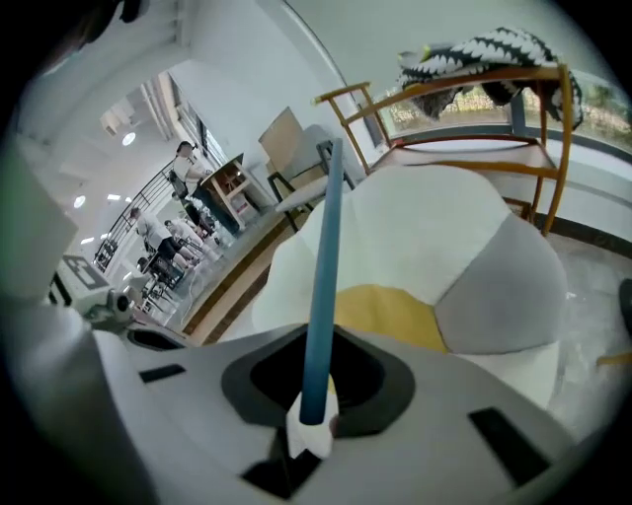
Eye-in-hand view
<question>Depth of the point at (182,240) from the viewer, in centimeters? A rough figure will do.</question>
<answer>About 253cm</answer>
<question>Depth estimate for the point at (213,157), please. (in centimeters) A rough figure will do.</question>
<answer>About 366cm</answer>
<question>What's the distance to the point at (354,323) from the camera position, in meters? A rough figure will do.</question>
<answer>About 0.42m</answer>
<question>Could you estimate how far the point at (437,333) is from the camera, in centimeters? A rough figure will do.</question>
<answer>About 29cm</answer>
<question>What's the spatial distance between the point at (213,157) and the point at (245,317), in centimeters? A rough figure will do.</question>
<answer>About 519cm</answer>
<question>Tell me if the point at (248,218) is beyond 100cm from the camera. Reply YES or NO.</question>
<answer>YES</answer>
